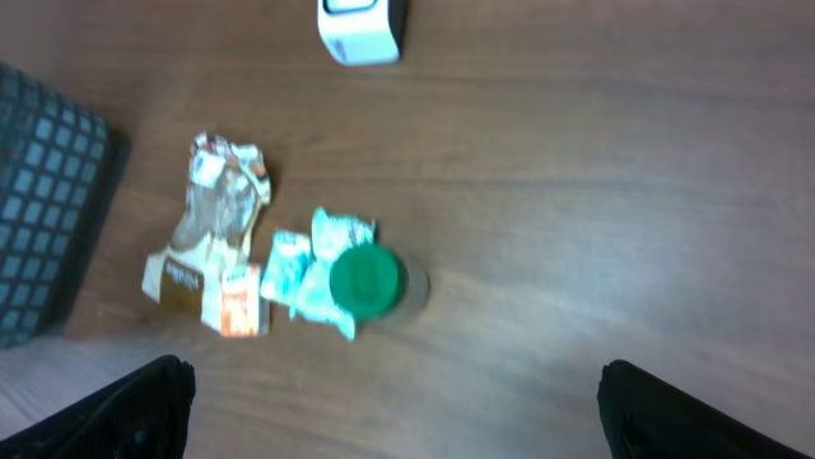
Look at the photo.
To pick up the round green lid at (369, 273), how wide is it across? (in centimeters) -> Somewhere near 6.7 centimetres.
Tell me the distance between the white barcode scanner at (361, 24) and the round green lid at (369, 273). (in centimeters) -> roughly 28.0 centimetres
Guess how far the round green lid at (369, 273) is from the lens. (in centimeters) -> That's 35.1 centimetres.
